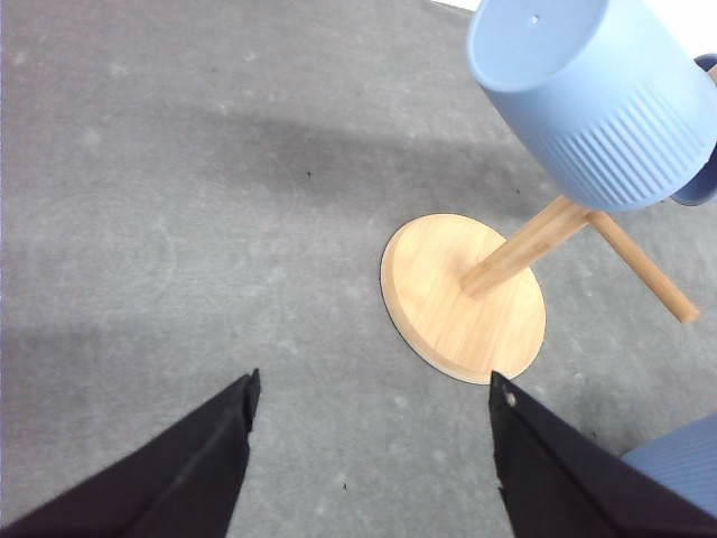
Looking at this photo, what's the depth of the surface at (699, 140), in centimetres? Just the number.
21.0

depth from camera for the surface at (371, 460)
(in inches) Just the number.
13.2

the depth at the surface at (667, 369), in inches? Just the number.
19.3

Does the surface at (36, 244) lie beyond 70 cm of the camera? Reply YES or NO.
NO

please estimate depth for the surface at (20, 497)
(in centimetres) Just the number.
25.6

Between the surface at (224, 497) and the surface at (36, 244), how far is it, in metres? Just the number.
0.288

